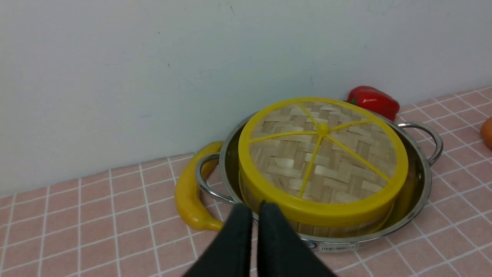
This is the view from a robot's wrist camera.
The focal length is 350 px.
1. I'd like to know the width of the lid. Report lengths in centimetres.
21.0
2. Measure the straight-line distance from the lid at pixel (x=323, y=152) to the pot at pixel (x=416, y=191). Report lengths in centimetres.
12.7
3. Depth to the pot at pixel (x=416, y=191), please. Report lengths in centimetres.
43.2
